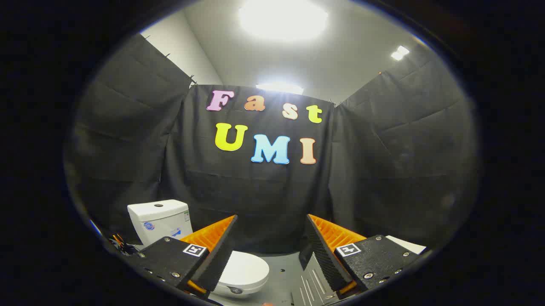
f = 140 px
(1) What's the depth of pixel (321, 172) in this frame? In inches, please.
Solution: approx. 49.8 inches
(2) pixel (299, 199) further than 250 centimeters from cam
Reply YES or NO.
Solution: NO
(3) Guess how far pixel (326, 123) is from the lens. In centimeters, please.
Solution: approx. 145.7 centimeters
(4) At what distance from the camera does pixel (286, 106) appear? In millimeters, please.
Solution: approx. 1485 millimeters
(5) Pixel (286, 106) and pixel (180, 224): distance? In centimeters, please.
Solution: approx. 156.7 centimeters
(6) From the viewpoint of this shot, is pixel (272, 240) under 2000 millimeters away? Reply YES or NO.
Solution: YES
